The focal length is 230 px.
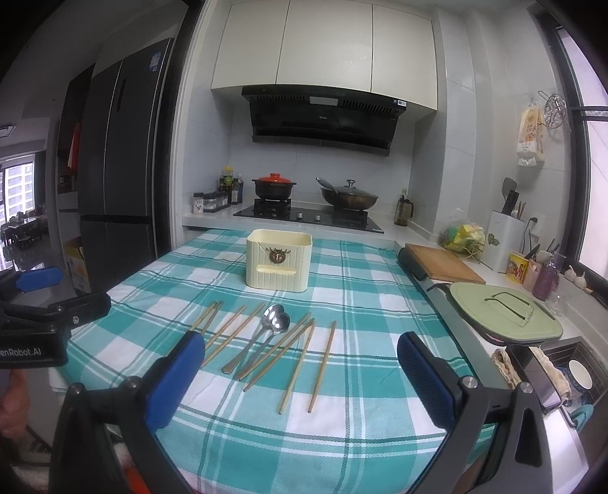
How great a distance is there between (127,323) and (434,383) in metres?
0.503

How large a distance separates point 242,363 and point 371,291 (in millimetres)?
410

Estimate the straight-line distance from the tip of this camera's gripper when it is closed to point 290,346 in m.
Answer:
0.286

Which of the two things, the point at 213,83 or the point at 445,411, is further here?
the point at 213,83

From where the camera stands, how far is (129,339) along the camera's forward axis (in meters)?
0.328

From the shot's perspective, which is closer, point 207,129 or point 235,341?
point 235,341

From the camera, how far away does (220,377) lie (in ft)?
0.993

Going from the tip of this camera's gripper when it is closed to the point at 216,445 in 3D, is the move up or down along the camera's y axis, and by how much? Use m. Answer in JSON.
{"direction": "down", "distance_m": 0.177}

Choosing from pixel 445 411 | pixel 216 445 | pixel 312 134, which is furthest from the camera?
pixel 312 134

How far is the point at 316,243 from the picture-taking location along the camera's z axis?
973 millimetres

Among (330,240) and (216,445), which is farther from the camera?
(330,240)

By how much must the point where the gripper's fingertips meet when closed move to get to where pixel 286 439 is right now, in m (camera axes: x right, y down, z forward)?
(-0.017, 0.175, 0.092)

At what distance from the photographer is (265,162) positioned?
1.437m

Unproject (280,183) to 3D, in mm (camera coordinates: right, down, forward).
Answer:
(-101, -409, 1163)

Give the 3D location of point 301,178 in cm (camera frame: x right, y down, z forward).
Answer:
(0.6, -54.6, 145.6)

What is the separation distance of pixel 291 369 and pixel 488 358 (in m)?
0.344

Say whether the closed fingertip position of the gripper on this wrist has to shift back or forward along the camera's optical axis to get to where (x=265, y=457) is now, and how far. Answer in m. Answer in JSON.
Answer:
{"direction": "forward", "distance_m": 0.065}

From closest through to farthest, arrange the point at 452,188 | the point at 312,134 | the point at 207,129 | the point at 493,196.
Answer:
the point at 493,196, the point at 452,188, the point at 207,129, the point at 312,134

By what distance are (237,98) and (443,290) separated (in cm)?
148.8

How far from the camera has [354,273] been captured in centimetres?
72.5

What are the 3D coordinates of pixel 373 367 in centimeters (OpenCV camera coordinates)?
(12.4, 17.7, 35.4)

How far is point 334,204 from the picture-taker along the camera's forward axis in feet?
3.841

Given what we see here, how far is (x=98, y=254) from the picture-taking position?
1.127 meters

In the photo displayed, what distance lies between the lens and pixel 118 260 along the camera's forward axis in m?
1.106

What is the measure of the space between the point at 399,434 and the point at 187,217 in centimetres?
113.7

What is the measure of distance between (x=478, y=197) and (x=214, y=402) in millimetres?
1230

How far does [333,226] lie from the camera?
106.6cm
